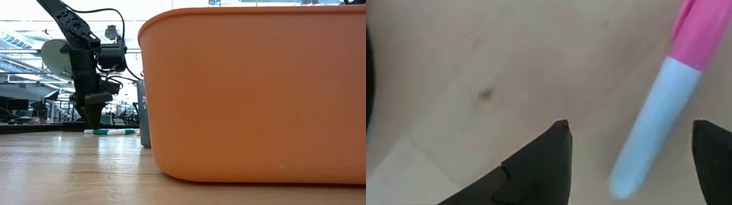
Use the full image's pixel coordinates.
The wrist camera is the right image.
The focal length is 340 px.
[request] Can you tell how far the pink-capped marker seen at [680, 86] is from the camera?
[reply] 10.0 cm
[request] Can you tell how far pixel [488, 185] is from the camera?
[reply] 6.9 cm
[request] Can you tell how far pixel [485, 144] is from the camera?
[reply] 13.3 cm
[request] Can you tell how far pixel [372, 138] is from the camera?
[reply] 14.4 cm
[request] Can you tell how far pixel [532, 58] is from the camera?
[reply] 12.2 cm
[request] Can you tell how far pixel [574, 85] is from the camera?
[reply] 11.9 cm
